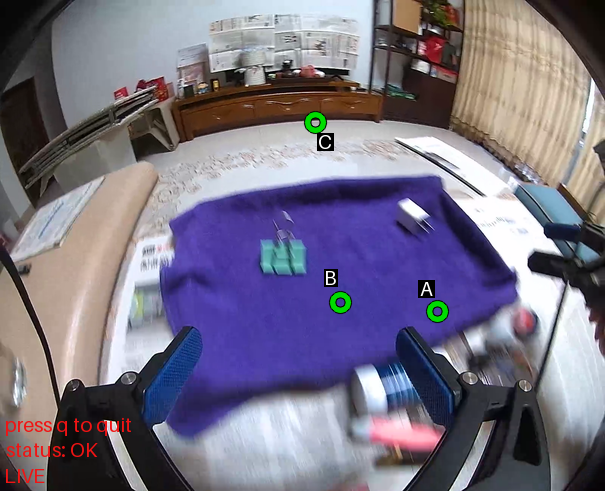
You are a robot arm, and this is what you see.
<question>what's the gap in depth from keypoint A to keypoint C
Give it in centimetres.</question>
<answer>Close to 152.8 cm.</answer>
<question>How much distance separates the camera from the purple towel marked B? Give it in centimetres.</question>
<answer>Maybe 20.5 cm.</answer>
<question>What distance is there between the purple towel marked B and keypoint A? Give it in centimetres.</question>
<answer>About 9.8 cm, straight-line.</answer>
